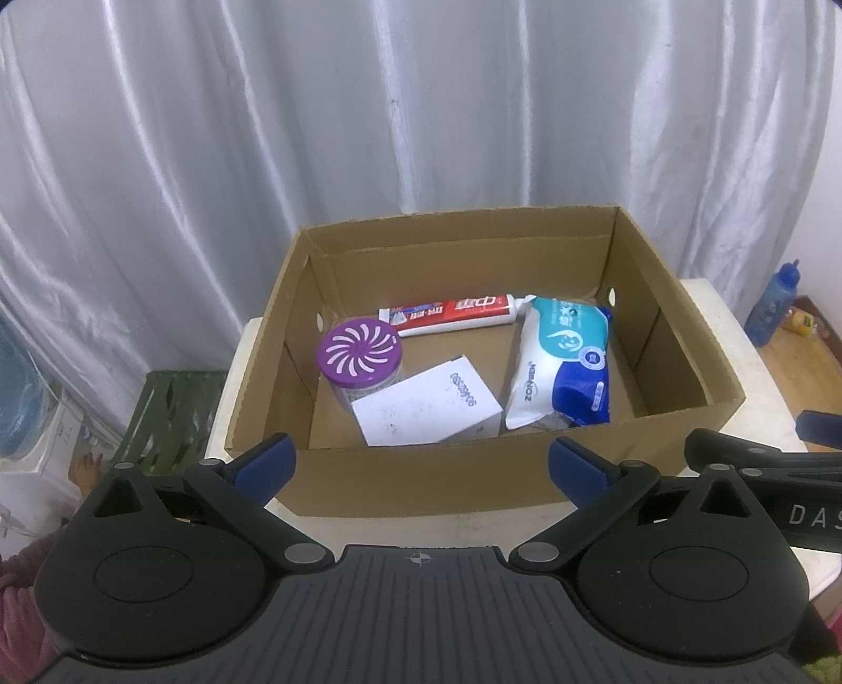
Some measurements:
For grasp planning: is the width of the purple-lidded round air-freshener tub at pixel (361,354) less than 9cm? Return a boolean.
true
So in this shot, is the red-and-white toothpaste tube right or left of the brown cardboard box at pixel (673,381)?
left
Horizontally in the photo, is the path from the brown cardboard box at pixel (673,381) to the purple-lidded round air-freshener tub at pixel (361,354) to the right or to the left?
left
